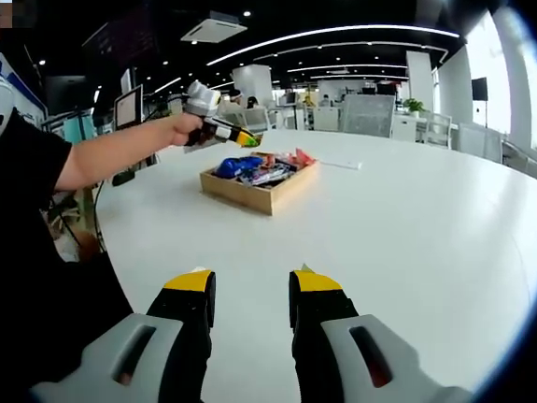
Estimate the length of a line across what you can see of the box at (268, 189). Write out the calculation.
Actual size ≈ 21.4 cm
Edge pixels: (208, 193), (306, 187)
Size in pixels = √((306 − 208)² + (193 − 187)²) = 98 px
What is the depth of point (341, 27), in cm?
258.8
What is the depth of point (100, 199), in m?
0.482
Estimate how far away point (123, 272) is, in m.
0.215
